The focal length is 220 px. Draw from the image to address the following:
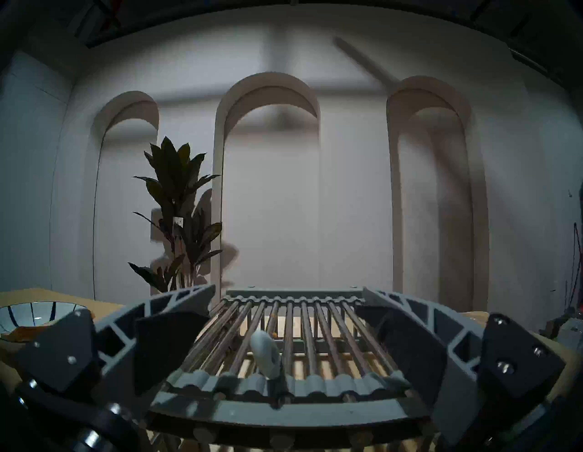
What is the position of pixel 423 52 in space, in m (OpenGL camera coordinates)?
(1.147, 1.471, -1.571)

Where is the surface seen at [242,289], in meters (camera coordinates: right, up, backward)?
(-0.064, -0.089, -0.305)

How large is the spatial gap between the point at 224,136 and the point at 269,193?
0.633 m

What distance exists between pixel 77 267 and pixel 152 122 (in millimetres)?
1452

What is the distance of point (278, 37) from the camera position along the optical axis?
1.644m

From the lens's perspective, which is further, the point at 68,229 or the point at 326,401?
the point at 68,229

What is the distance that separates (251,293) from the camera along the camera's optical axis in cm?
30.3

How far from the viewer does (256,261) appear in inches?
68.36

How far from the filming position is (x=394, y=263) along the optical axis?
1.673 metres

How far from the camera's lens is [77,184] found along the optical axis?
65.78 inches

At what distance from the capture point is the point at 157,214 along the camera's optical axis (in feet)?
5.246

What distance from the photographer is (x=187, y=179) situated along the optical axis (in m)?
1.431

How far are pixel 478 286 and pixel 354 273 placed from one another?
1075 millimetres

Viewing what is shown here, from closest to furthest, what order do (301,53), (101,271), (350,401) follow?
1. (350,401)
2. (301,53)
3. (101,271)

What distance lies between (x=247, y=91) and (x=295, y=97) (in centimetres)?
40.7

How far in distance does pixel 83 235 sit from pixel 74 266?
0.291 meters

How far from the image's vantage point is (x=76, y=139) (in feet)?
5.567

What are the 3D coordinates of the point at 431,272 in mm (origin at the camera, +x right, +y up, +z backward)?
(1124, -371, -1650)

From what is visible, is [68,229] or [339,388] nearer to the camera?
[339,388]

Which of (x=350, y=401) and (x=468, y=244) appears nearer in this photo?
(x=350, y=401)

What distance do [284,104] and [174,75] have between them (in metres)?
0.973

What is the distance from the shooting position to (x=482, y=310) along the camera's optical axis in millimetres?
1456

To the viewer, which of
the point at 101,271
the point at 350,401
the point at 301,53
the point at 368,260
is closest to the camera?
the point at 350,401
